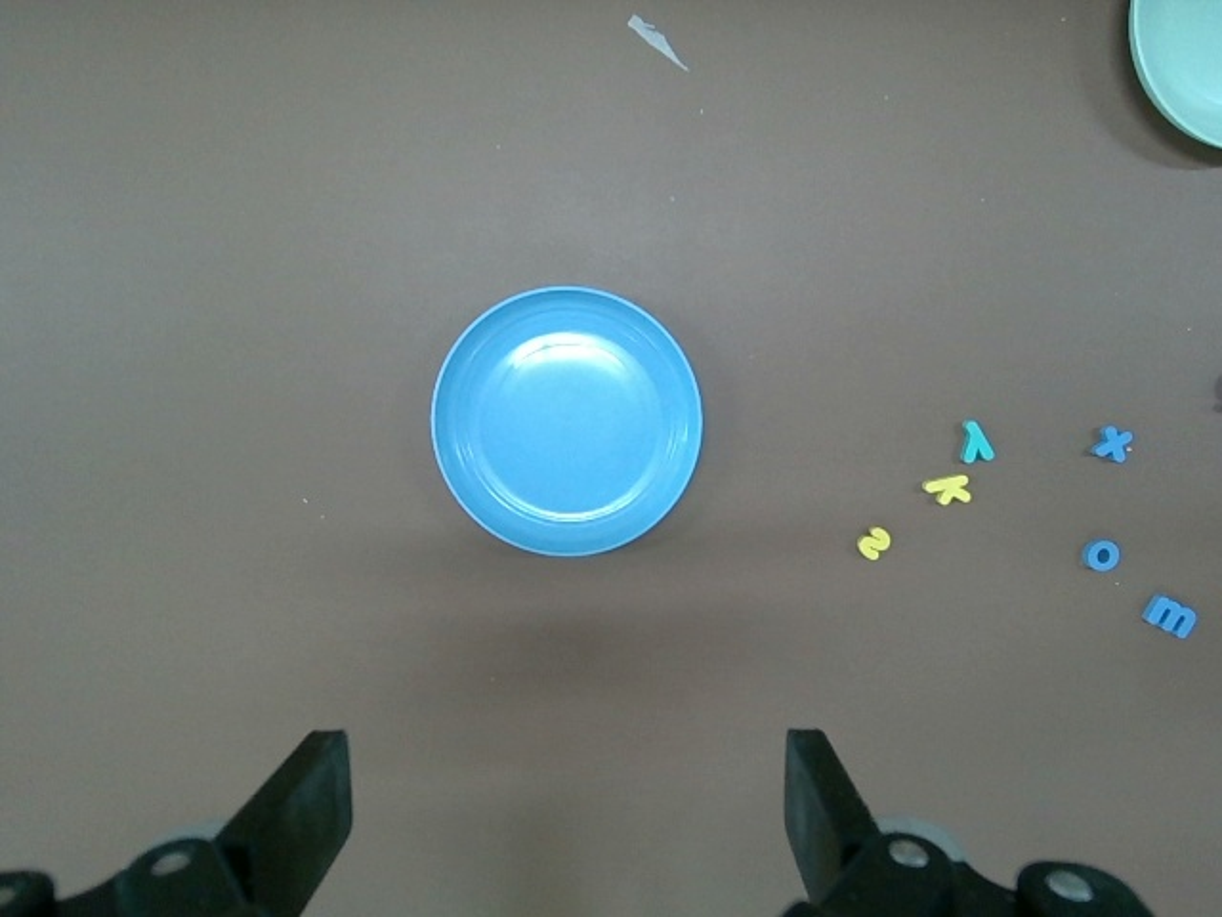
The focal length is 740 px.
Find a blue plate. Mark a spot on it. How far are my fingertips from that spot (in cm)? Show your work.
Where the fingertips would meet: at (570, 747), depth ≈ 16.4 cm
Blue plate: at (566, 396), depth ≈ 55.5 cm
Ahead = object depth − fingertip depth = 55.5 − 16.4 = 39.1 cm
Right of the fingertips ≈ -2.8 cm
Down from the fingertips ≈ -11.5 cm
Straight-line distance = √(ahead² + right² + down²) = √(39.1² + (-2.8)² + (-11.5)²) = 40.9 cm
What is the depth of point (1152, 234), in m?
0.553
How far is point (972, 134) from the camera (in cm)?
54.2
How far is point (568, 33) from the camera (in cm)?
52.9
